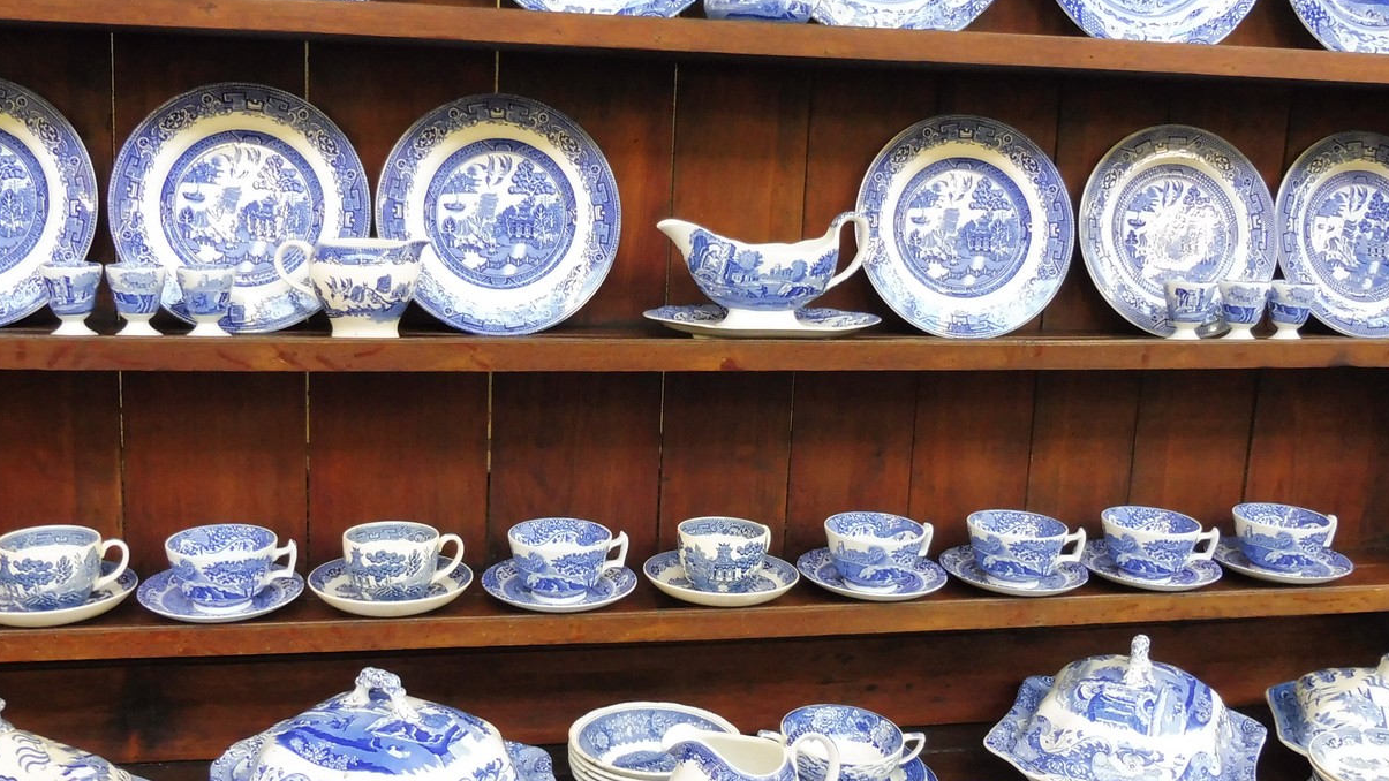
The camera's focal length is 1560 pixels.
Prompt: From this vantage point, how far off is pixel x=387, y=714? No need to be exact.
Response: 1.3 meters

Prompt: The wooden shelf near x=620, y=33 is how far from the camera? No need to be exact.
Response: 1.3 meters

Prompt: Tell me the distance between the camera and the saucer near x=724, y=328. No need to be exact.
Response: 1.3 meters

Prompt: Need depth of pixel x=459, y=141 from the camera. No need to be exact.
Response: 1.4 meters

